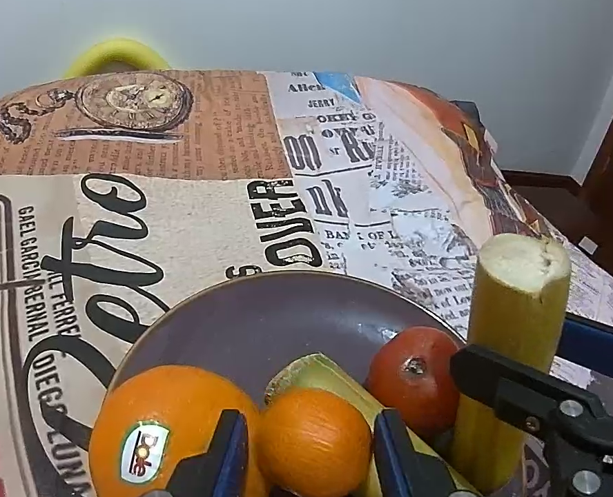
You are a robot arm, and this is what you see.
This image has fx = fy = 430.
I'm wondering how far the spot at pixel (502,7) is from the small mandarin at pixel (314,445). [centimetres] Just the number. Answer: 161.3
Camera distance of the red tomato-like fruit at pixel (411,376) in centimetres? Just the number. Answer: 16.3
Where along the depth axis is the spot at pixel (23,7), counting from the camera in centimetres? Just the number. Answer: 80.0
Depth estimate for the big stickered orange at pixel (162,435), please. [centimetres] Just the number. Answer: 11.1
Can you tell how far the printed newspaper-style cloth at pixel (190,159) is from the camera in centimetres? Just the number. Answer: 37.0
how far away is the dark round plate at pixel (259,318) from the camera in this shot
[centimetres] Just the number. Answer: 20.8
